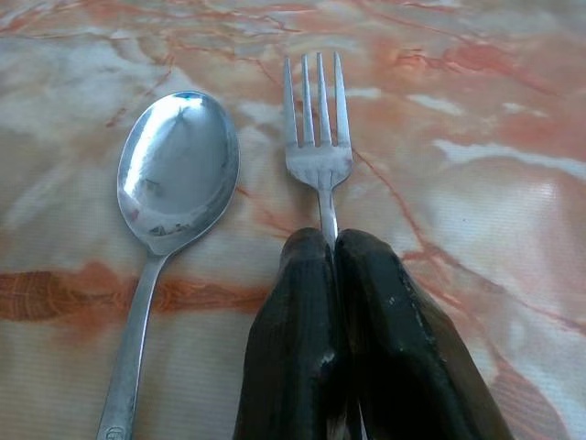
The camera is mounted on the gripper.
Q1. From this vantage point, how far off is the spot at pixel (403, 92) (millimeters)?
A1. The camera is 168 millimeters from the spot at pixel (403, 92).

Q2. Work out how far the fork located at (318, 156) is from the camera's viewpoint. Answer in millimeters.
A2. Estimated at 140 millimeters.

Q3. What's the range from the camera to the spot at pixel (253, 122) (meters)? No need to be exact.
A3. Approximately 0.16 meters.

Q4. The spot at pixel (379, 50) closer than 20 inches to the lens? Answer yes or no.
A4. Yes.

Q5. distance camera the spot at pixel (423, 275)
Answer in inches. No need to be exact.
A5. About 4 inches.

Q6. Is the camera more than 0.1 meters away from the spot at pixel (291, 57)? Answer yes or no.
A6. Yes.

